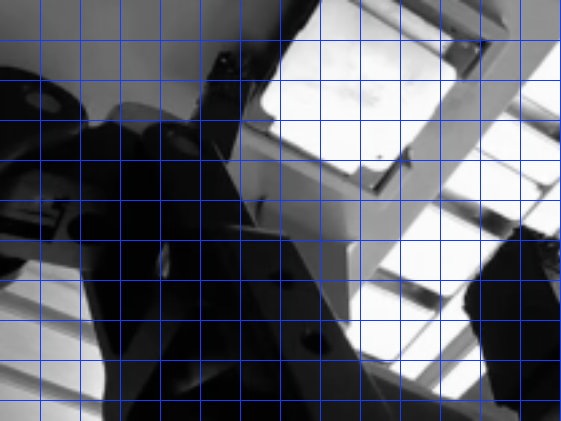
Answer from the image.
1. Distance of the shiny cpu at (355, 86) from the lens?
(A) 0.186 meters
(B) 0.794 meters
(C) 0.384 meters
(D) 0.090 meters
A
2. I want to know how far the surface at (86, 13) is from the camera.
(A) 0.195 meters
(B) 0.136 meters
A
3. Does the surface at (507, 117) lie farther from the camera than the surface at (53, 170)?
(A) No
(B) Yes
B
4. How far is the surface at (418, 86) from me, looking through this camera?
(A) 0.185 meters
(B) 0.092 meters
A
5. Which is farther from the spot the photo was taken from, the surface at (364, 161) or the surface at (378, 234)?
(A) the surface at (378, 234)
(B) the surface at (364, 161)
A
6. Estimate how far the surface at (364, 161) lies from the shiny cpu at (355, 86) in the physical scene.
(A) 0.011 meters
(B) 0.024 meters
B
